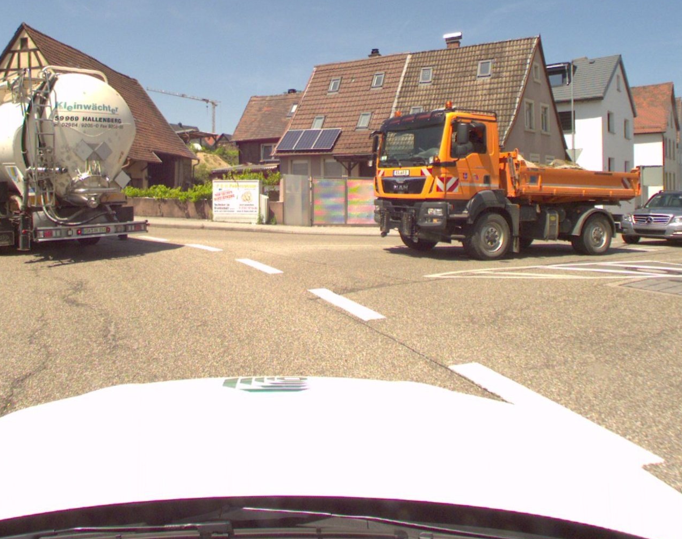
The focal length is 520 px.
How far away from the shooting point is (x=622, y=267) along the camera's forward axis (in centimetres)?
1075

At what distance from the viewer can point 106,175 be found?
9.31 meters

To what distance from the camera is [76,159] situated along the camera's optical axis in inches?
350

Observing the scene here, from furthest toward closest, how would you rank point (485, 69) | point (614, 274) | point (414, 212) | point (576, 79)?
point (576, 79)
point (485, 69)
point (414, 212)
point (614, 274)

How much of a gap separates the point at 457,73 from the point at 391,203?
15.7m

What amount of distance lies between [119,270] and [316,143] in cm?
1715

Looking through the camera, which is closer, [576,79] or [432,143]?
[432,143]

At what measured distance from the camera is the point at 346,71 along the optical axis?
27074 mm

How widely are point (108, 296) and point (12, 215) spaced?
4968 millimetres

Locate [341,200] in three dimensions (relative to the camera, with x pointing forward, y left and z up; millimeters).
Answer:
(19928, 96, 2626)

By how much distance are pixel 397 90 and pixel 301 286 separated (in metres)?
20.1

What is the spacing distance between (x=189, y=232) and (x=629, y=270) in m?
11.3

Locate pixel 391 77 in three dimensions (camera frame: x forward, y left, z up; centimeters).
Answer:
(2566, -245, 947)

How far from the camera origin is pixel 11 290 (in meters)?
7.10

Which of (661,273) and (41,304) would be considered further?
(661,273)

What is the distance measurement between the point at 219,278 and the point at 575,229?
8402 mm

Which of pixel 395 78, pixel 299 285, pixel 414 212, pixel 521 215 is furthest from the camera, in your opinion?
pixel 395 78

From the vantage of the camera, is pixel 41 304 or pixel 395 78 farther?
pixel 395 78

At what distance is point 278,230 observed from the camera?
17165mm

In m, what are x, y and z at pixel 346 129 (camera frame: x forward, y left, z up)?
(25.01, -0.18, 6.73)

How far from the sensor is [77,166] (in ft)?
29.3

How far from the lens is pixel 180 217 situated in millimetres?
19794

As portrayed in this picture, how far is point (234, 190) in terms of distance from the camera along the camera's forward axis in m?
18.8
